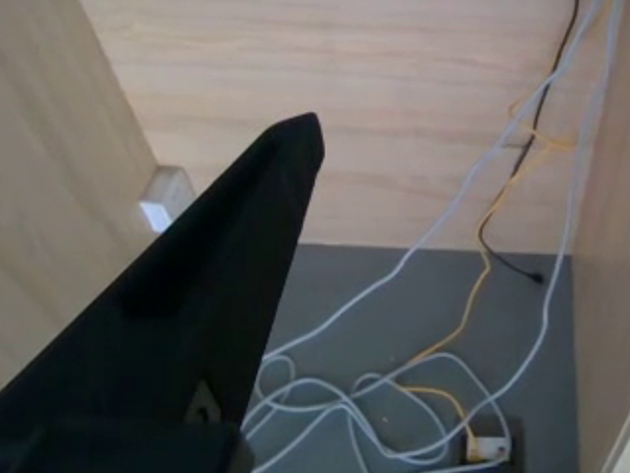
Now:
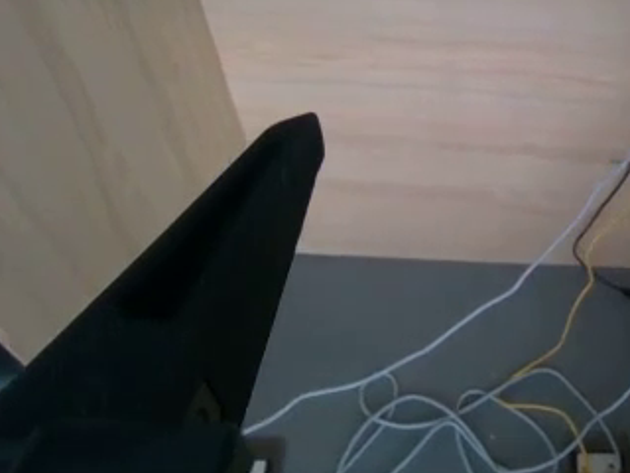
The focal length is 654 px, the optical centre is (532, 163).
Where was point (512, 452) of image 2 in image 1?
[402, 434]
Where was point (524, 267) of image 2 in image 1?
[433, 251]
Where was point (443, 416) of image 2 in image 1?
[336, 399]
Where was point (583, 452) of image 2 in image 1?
[471, 435]
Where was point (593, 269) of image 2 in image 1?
[493, 254]
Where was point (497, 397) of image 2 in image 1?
[393, 380]
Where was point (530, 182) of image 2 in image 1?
[427, 165]
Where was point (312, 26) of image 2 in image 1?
[184, 6]
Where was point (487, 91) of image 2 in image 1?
[369, 73]
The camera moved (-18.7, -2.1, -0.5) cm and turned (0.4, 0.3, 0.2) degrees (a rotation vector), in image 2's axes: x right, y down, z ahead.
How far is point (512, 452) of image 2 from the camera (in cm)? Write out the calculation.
In image 1: (402, 434)
Lens distortion: small
With the camera's turn undone = (402, 434) rotated by (-0.4, -0.3, -0.2) degrees = (399, 440)
Disparity in x = 399 - 512 = -113 px
Pixels from centre = 399 - 532 = -133 px
Depth = (focal length * move right - pixels from centre * move ahead) / disparity = (654 * (-18.7) - (-133) * (-0.5)) / (-113) = (-12229.8 - 66.5) / (-113) = -12296.3 / (-113) = 108.8 cm
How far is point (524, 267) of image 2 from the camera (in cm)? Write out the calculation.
In image 1: (433, 251)
Lens distortion: small
With the camera's turn undone = (433, 251) rotated by (-0.4, -0.3, -0.2) degrees = (430, 256)
Disparity in x = 430 - 524 = -94 px
Pixels from centre = 430 - 532 = -102 px
Depth = (focal length * move right - pixels from centre * move ahead) / disparity = (654 * (-18.7) - (-102) * (-0.5)) / (-94) = (-12229.8 - 51) / (-94) = -12280.8 / (-94) = 130.6 cm
